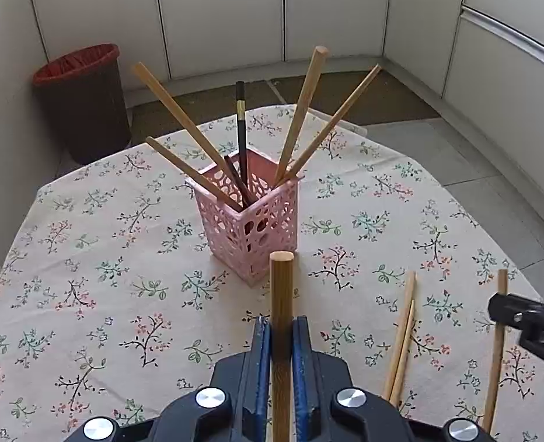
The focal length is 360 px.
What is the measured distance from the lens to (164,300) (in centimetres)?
34.5

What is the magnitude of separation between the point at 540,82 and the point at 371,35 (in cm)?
73.7

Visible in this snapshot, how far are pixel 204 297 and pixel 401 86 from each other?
1.211 meters

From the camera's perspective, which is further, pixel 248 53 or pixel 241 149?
pixel 248 53

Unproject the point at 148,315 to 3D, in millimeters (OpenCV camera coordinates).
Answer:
(-123, 92, 334)

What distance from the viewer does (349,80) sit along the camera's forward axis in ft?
4.148

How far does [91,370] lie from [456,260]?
399 millimetres

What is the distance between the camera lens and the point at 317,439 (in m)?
0.068

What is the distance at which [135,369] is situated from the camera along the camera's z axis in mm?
293

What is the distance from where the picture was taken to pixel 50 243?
1.334ft

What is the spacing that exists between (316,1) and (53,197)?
1046 mm

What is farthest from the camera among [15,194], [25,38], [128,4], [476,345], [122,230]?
[128,4]

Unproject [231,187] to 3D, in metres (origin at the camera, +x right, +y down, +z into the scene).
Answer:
(-0.040, -0.033, 0.356)

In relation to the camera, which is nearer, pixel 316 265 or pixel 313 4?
pixel 316 265

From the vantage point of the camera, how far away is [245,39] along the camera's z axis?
1112 mm

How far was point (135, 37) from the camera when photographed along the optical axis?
990 millimetres

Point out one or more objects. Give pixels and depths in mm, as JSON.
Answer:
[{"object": "brown bin", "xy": [83, 101], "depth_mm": 820}, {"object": "pink perforated holder", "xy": [249, 223], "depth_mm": 306}, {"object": "wooden chopstick", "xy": [281, 291], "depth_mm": 117}, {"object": "floral cloth", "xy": [109, 302], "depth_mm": 344}]

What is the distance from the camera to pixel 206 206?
326mm
